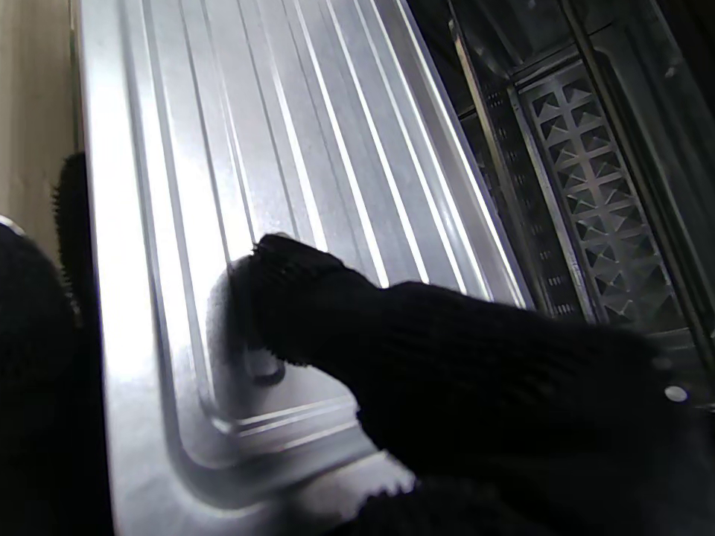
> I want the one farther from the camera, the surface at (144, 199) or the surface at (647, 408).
The surface at (144, 199) is the more distant one.
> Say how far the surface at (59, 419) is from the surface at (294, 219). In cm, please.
Roughly 9.2 cm in a straight line.
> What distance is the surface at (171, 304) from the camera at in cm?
Around 9.5 cm.
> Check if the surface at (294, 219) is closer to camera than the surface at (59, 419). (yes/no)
No
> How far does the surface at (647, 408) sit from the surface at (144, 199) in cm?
My estimate is 10.6 cm.
